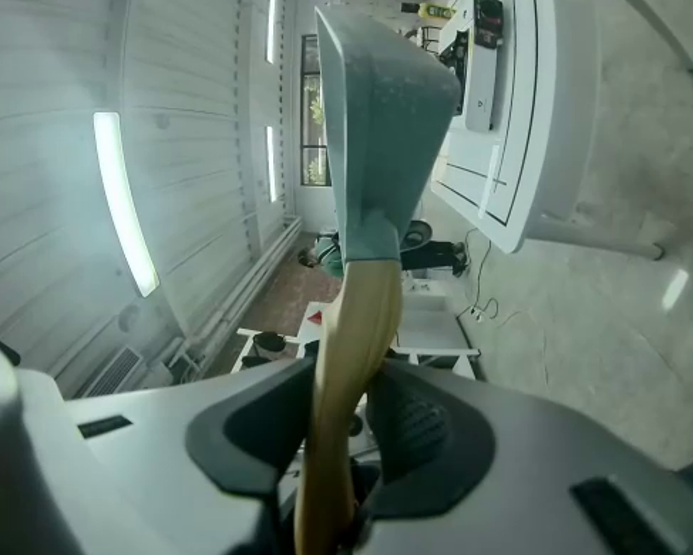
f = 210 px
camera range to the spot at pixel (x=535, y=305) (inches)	41.4
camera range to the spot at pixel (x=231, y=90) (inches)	80.0
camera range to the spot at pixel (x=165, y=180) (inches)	59.2
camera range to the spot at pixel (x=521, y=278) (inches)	46.8
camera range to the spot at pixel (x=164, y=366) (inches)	56.1
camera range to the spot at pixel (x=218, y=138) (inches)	83.5
